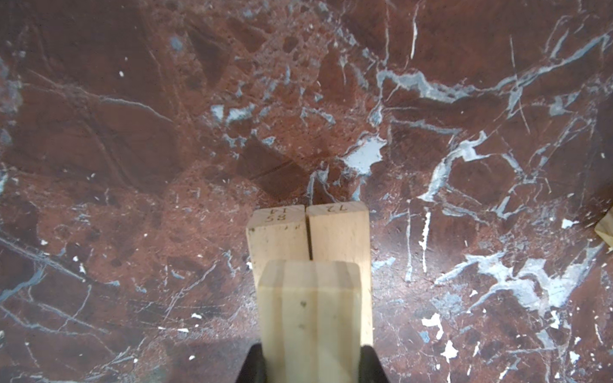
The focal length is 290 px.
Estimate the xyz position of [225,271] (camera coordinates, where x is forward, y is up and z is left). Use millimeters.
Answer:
(154, -40, 42)

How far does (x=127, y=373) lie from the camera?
168 millimetres

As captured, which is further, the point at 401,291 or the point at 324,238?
the point at 401,291

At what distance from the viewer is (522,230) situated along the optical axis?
0.151m

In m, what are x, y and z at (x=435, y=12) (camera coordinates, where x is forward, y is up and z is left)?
(0.127, 0.074, -0.058)

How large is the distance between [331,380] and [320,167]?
0.086 metres

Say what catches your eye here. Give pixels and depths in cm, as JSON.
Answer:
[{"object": "pale wooden bar", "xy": [309, 300], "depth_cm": 7.9}]

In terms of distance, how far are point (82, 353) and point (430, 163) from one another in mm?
211

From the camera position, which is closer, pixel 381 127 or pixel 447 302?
pixel 381 127

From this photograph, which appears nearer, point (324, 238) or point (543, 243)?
point (324, 238)

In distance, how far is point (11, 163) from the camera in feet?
0.462

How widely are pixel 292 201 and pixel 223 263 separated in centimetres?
4.8

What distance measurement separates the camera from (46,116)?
0.448 feet

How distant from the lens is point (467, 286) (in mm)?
158

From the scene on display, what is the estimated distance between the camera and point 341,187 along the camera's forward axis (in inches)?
5.70

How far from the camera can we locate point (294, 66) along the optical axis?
132 mm

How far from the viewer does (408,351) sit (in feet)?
0.550

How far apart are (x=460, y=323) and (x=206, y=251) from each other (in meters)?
0.150
